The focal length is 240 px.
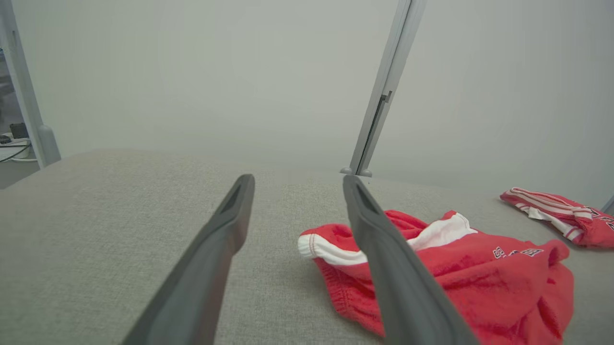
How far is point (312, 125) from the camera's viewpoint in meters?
0.73

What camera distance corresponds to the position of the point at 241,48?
624 mm

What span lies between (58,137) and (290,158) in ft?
2.47

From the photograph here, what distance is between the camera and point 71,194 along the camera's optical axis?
11.70 inches

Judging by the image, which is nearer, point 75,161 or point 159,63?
point 75,161

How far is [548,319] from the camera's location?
194 mm

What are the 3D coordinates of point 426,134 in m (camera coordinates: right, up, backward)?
(0.388, 0.097, -0.754)

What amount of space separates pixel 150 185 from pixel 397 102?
66.1 cm

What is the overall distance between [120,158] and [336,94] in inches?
21.14

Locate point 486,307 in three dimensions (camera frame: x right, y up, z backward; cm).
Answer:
(15.9, -12.6, -20.0)

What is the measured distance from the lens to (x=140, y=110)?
693 millimetres

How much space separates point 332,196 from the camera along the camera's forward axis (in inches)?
15.26

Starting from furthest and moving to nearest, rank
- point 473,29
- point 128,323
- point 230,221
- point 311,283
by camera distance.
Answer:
1. point 473,29
2. point 311,283
3. point 128,323
4. point 230,221

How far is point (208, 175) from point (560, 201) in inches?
26.72

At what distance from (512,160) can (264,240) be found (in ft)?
3.06

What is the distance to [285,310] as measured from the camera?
0.685 ft

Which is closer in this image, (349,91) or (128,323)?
(128,323)

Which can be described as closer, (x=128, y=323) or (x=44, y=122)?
(x=128, y=323)

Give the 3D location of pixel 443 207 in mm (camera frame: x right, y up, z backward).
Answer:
(245, -77, -415)

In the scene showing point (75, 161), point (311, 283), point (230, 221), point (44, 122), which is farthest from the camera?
point (44, 122)

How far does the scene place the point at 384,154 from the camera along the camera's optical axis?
786 millimetres

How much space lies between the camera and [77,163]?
37.5cm

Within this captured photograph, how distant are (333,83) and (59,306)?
0.67 meters
